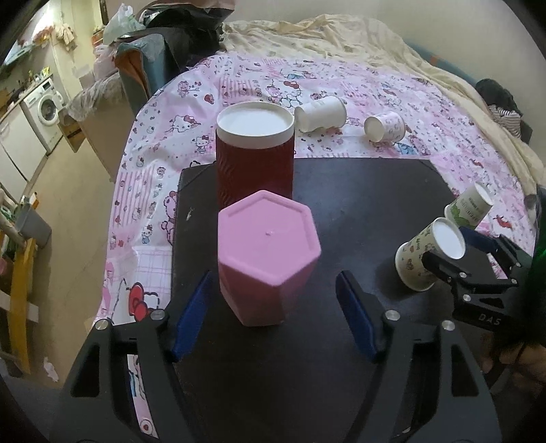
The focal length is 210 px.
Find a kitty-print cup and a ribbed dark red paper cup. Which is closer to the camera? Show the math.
Kitty-print cup: pixel (387, 126), depth ≈ 32.6 cm
Ribbed dark red paper cup: pixel (255, 133), depth ≈ 13.1 cm
Compare the depths: 13.1 < 32.6
Closer: ribbed dark red paper cup
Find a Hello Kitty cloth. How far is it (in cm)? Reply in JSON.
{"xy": [171, 137], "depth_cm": 32.3}
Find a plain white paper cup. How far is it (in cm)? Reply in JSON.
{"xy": [327, 112], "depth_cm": 32.8}
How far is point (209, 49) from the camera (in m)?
0.74
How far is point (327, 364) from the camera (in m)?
0.16
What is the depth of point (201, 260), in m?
0.21
